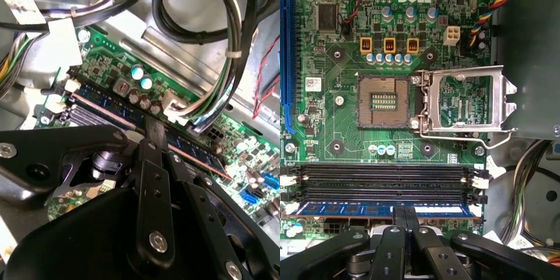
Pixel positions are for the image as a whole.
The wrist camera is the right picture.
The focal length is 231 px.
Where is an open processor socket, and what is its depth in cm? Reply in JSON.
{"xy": [384, 101], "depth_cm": 18.8}
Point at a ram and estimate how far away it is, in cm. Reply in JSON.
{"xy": [382, 209], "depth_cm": 17.8}
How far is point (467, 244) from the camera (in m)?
0.10
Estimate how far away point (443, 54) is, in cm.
18.7
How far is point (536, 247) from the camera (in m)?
0.16
